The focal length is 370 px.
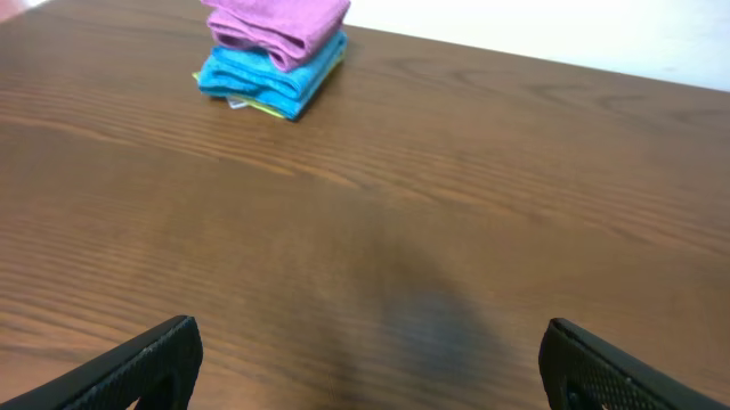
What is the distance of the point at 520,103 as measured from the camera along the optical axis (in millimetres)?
478

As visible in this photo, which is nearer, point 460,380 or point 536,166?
point 460,380

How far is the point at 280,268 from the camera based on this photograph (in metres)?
0.282

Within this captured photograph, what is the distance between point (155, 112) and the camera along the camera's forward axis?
0.391 m

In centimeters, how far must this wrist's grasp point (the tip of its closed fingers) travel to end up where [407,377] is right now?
16.5

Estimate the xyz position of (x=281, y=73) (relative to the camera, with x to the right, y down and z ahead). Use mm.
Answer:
(-87, -133, 371)

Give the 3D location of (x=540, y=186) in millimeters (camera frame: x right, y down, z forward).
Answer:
(174, -20, 374)

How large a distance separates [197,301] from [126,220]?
0.101 m

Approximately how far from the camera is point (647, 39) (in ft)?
1.775

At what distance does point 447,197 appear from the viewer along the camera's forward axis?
0.351m

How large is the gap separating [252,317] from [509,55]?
53.0 cm

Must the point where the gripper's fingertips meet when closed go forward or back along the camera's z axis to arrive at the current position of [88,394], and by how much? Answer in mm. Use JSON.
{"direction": "back", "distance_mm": 36}

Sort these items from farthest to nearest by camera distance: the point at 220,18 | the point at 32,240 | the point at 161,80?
1. the point at 161,80
2. the point at 220,18
3. the point at 32,240

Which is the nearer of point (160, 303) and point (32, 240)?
point (160, 303)

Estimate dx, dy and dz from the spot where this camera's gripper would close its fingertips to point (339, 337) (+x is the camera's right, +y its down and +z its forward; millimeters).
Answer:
(-18, 56, 156)

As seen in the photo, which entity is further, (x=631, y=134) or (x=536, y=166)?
(x=631, y=134)

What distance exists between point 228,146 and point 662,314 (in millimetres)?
405

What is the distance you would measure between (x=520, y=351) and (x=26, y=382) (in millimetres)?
309

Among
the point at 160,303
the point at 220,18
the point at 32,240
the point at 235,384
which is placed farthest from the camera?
the point at 220,18

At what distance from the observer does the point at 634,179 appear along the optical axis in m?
0.398

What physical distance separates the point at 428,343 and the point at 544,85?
1.387 feet

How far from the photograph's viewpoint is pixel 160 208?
30.7 centimetres

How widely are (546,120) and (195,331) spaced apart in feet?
1.546

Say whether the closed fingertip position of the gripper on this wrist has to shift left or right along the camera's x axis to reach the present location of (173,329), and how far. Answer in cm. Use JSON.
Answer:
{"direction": "left", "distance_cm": 4.3}

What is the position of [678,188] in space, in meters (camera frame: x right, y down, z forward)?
(0.335, -0.019, 0.395)

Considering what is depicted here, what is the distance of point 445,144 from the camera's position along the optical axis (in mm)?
404

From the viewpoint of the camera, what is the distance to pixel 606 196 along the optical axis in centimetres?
37.5
